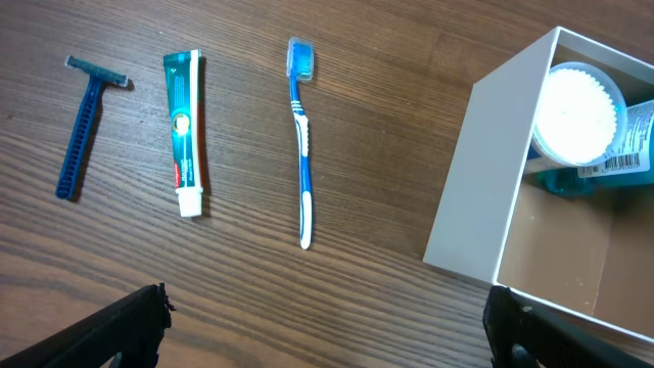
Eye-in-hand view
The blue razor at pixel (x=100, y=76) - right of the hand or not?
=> no
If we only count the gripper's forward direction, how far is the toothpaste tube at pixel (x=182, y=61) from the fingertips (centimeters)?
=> 23.3 cm
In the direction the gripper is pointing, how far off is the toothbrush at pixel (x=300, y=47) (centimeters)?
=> 25.3 cm
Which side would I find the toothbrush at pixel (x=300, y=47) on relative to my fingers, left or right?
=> left
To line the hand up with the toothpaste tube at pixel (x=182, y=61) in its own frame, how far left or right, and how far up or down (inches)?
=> left: 4.9 in and up: 1.7 in
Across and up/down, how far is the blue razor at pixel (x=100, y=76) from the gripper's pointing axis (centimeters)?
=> left: 19.0 cm and up: 3.3 cm
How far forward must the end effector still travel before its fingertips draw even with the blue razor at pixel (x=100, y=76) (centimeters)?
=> 21.8 cm
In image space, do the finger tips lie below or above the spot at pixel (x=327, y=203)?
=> below
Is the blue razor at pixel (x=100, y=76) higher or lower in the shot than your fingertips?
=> higher
